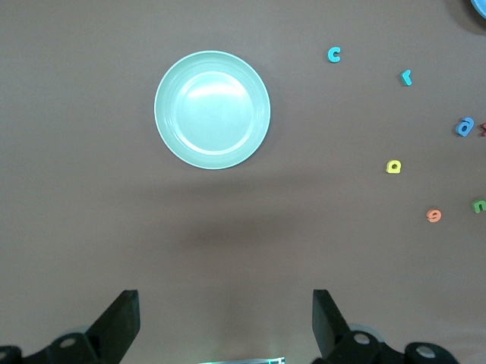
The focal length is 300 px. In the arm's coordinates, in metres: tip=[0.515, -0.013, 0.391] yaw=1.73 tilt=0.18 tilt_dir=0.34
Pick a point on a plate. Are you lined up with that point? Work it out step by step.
Plate: at (211, 105)
Going straight down, the gripper lands at: (232, 166)
Offset right in the picture ≈ -0.035 m
Offset up in the picture ≈ 0.105 m
Picture right, in the arm's axes = (cos(yaw), sin(yaw)) = (cos(1.73), sin(1.73)) = (-0.159, 0.987)
Picture up, in the arm's axes = (-sin(yaw), cos(yaw)) = (-0.987, -0.159)
Move = offset right × picture right + offset up × picture up = -0.035 × (-0.159, 0.987) + 0.105 × (-0.987, -0.159) = (-0.098, -0.051) m
Target = tip + move = (0.515, -0.013) + (-0.098, -0.051) = (0.417, -0.064) m
Distance to move = √((-0.098)² + (-0.051)²) = 0.110 m
Lined up (within 0.02 m)? 0.110 ≥ 0.02, so no
